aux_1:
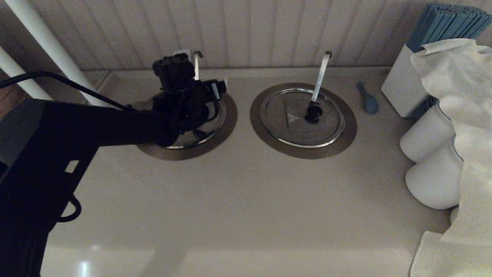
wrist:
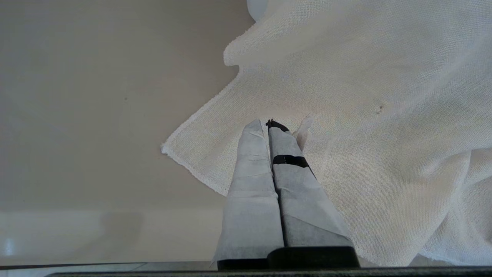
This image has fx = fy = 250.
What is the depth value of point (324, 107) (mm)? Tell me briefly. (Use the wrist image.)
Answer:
About 213 millimeters.
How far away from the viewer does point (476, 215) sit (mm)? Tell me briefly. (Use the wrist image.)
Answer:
183 millimeters from the camera.
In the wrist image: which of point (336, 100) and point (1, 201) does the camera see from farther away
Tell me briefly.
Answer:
I'd go with point (1, 201).
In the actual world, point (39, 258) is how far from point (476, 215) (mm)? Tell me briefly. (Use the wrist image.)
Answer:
About 379 millimeters.
